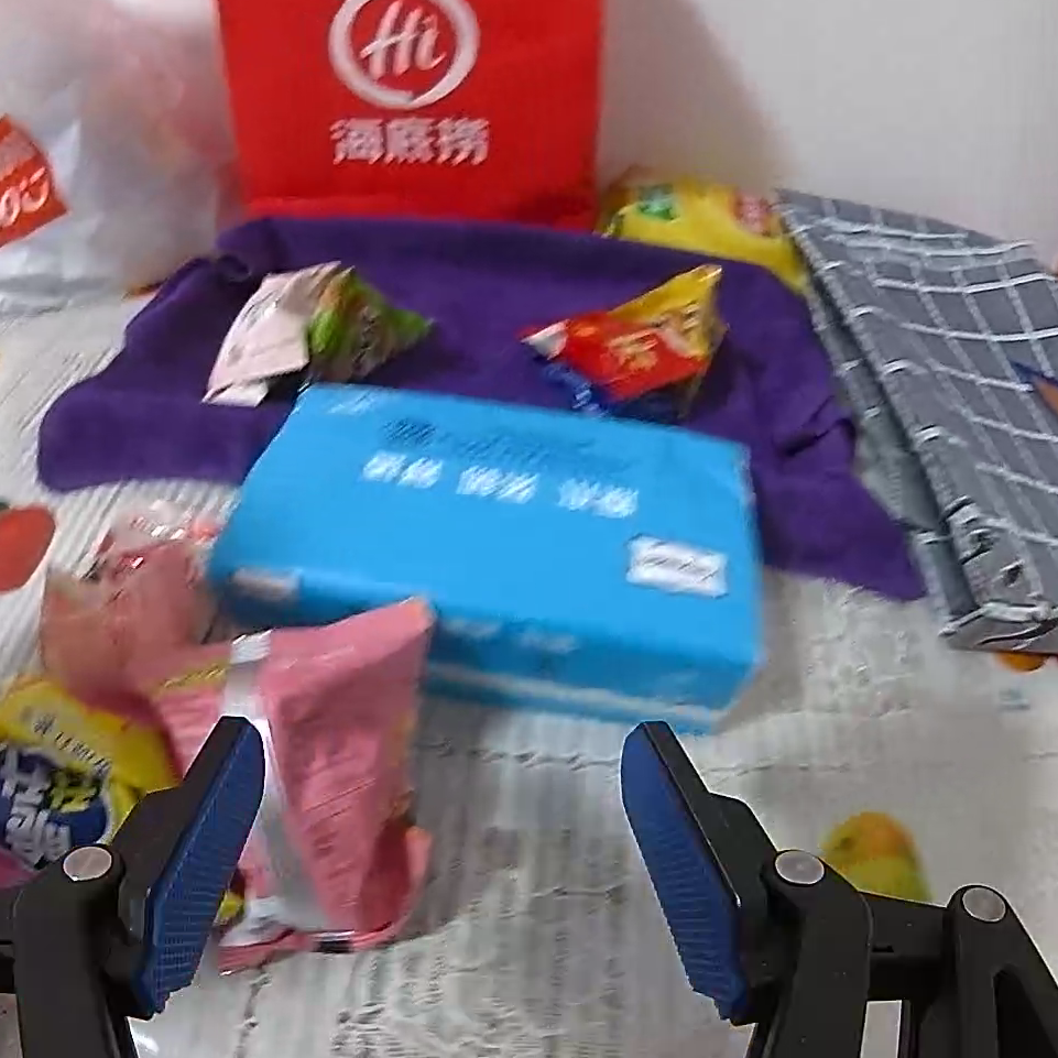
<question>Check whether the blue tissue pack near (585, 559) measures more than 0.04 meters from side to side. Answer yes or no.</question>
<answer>Yes</answer>
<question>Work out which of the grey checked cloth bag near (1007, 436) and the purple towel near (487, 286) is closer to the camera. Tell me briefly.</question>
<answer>Pretty sure it's the grey checked cloth bag.</answer>
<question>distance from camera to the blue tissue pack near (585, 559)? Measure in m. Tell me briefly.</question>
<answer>Depth: 0.176 meters.</answer>
